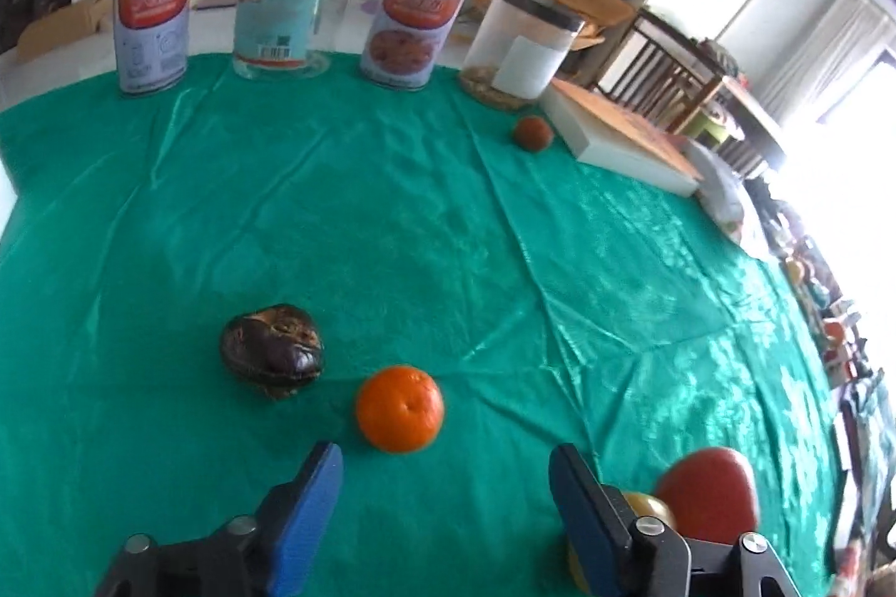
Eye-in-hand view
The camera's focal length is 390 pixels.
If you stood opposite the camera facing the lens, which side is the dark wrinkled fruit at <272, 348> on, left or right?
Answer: Right.
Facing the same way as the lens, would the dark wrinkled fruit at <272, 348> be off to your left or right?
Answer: Left.
